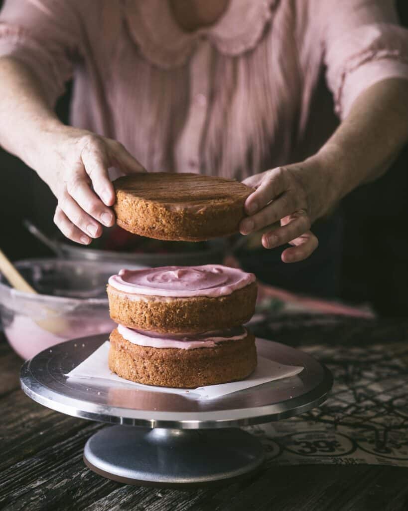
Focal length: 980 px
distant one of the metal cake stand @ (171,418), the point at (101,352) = The point at (101,352)
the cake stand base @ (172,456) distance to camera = 96.1 cm
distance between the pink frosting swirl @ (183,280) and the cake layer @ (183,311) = 4.7 cm
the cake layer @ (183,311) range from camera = 96.0 cm
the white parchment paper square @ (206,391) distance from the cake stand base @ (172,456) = 7.3 cm
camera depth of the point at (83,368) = 99.6 cm
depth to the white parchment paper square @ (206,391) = 95.1 cm
